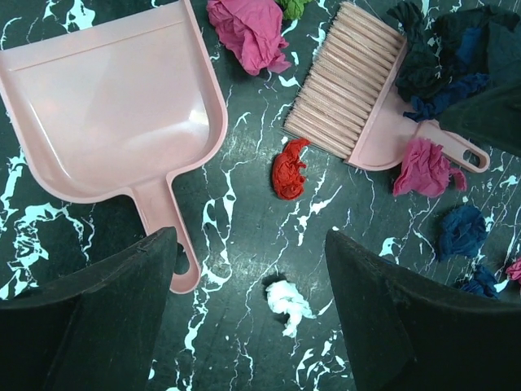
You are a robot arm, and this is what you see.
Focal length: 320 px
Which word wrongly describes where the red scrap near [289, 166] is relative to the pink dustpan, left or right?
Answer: left
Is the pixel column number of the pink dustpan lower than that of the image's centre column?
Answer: yes
